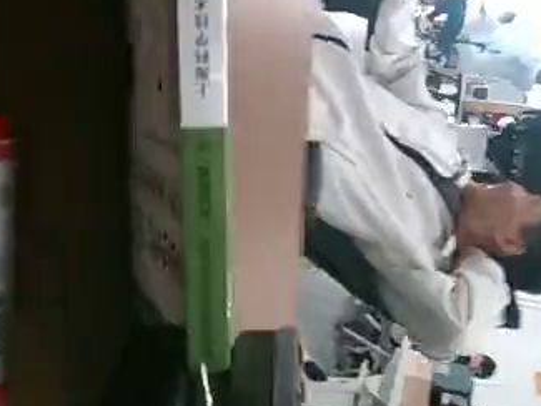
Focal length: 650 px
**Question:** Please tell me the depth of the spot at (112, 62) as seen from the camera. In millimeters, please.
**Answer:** 254 mm.

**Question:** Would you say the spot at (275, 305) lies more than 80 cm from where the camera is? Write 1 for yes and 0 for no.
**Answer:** 0

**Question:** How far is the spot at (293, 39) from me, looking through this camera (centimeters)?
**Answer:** 48.7 cm.

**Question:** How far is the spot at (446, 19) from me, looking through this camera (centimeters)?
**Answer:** 581.1 cm.

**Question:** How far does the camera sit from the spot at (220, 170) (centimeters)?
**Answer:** 12.0 cm.

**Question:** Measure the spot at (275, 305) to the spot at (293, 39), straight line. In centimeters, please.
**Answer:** 21.7 cm.

